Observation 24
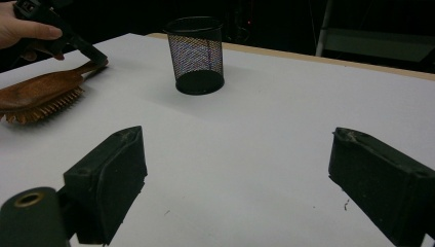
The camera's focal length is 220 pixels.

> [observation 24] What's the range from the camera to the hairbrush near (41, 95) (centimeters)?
roughly 29.1 cm
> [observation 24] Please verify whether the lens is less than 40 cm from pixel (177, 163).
yes
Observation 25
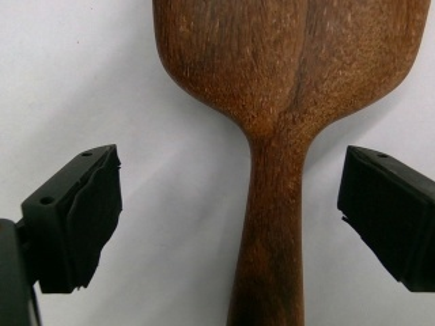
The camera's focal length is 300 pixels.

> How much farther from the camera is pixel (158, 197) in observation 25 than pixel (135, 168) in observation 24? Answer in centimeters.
4.2 cm
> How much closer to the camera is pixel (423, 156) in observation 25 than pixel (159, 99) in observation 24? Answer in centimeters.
22.6 cm
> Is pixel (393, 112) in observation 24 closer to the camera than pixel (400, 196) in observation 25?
no
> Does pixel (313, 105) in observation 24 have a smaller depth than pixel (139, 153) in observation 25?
no
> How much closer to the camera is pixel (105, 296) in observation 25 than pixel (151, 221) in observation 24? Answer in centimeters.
5.9 cm
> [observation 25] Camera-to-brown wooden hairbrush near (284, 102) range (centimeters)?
roughly 8.8 cm
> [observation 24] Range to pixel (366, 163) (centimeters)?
roughly 7.4 cm
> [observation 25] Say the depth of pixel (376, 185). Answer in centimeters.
roughly 8.2 cm
